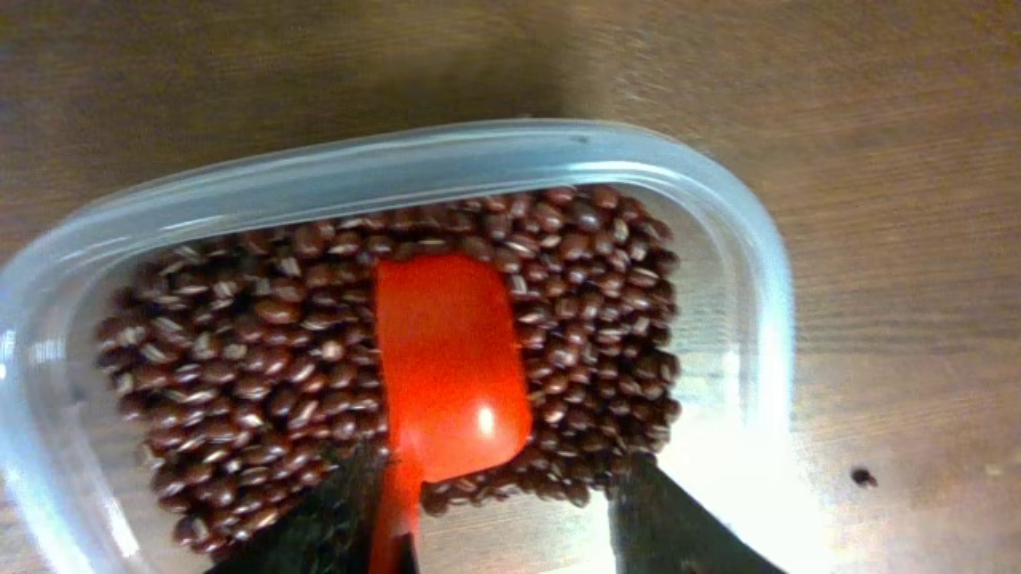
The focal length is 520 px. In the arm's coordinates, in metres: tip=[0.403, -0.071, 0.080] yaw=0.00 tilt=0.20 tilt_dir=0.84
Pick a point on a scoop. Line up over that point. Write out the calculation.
Scoop: at (444, 318)
Going straight down, the gripper lands at: (493, 419)
Offset right in the image ≈ -0.010 m
Offset up in the image ≈ 0.021 m
Image right, in the arm's axes = (cos(yaw), sin(yaw)) = (cos(0.00), sin(0.00)) = (1.000, 0.000)
Image up, in the arm's axes = (-sin(yaw), cos(yaw)) = (0.000, 1.000)
Move = offset right × image right + offset up × image up = -0.010 × (1.000, 0.000) + 0.021 × (0.000, 1.000) = (-0.010, 0.021) m
Target = tip + move = (0.403, -0.071) + (-0.010, 0.021) = (0.393, -0.050) m
Distance to move = √((-0.010)² + 0.021²) = 0.023 m
Lined up already (within 0.02 m)? 0.023 ≥ 0.02, so no
